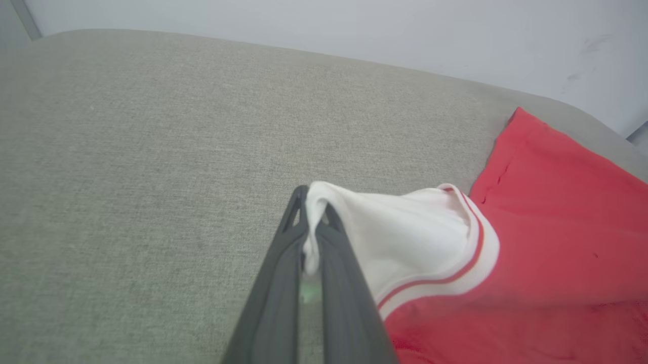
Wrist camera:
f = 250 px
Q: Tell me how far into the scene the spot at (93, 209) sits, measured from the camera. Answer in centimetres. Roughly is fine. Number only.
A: 16
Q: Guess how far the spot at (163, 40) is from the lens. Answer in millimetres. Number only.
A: 370
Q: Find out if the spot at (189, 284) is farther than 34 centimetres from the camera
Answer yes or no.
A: no
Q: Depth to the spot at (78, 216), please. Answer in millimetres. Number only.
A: 155
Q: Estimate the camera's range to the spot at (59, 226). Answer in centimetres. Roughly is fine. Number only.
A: 15
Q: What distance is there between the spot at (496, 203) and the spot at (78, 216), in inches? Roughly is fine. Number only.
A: 13
